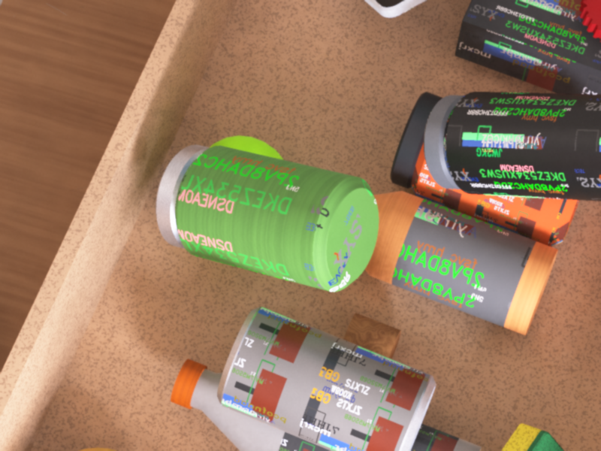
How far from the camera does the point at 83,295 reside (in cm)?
146.8

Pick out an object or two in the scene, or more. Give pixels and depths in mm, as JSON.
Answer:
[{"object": "jar", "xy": [268, 216], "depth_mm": 1378}, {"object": "bottle", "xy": [460, 260], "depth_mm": 1467}]

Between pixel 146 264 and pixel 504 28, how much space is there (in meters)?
0.288

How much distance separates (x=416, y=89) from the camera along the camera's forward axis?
5.161 ft

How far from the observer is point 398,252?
1474 millimetres

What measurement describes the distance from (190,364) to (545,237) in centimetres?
24.7

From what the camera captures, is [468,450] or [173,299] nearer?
[468,450]

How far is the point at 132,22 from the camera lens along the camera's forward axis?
62.79 inches

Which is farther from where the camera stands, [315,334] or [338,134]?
[338,134]

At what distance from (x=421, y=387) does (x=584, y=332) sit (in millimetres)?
183

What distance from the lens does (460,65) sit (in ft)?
5.180

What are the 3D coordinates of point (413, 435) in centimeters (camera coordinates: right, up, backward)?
(6.8, -12.6, -136.4)

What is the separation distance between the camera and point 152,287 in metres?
1.525

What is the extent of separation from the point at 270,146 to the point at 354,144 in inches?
3.08

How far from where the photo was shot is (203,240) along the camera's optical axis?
1.411 meters

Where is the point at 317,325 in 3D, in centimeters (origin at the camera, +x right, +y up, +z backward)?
(1.1, -6.7, -151.4)

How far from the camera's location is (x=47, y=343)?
4.667 feet
